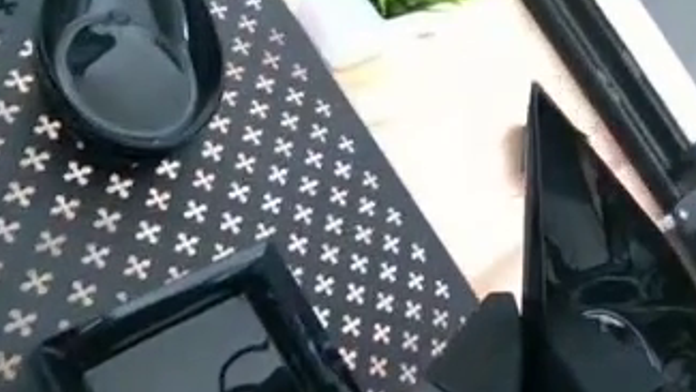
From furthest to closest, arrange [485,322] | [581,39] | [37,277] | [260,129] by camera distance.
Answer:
1. [581,39]
2. [260,129]
3. [37,277]
4. [485,322]

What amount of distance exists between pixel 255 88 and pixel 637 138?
0.417m

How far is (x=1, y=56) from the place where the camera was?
0.714ft

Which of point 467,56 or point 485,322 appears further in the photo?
point 467,56

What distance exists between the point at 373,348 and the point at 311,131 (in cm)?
8.0

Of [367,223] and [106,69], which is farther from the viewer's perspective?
[367,223]

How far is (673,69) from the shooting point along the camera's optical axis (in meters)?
0.665

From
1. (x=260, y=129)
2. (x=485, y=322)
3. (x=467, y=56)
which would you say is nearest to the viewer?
(x=485, y=322)

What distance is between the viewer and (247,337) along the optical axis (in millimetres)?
193

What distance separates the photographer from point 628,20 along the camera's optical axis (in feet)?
2.157

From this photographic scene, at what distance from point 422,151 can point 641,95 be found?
0.251m

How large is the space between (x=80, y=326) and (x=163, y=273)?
36 mm

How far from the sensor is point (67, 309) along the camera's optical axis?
195mm

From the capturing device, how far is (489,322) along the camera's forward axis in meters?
0.091

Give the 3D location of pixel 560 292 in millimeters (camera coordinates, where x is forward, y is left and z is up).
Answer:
(102, -32, -15)

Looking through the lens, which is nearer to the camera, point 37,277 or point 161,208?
point 37,277

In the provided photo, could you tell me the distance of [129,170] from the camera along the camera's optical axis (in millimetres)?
220

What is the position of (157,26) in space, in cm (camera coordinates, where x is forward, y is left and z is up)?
(21.7, 5.5, 5.0)

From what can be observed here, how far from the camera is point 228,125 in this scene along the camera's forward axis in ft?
0.794

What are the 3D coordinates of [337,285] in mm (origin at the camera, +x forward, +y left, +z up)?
(234, 3, -30)

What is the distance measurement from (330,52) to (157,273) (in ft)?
0.894

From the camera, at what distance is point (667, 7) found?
2.496 meters

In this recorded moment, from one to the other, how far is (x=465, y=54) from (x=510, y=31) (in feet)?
0.219
